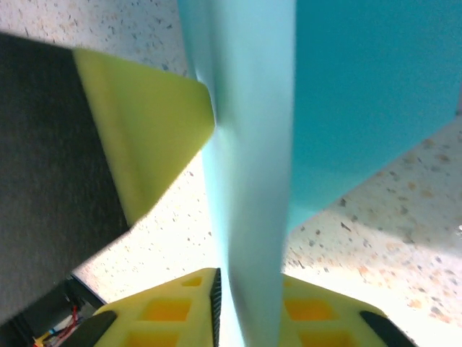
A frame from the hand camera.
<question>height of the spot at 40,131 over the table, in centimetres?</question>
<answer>7.7</answer>
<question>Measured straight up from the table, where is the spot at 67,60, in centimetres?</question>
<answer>7.0</answer>
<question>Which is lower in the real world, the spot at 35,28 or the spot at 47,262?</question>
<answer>spot at 35,28</answer>
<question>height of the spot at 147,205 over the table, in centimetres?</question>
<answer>6.5</answer>
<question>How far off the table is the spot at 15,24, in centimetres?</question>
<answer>0.0</answer>
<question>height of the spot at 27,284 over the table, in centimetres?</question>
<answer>8.8</answer>
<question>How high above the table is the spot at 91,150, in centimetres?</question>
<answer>7.1</answer>
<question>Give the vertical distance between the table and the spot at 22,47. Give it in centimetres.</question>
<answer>7.5</answer>
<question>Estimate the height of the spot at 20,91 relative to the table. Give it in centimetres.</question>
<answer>7.8</answer>
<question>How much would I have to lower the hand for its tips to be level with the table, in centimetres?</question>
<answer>4.1</answer>
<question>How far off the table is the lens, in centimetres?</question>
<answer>9.4</answer>
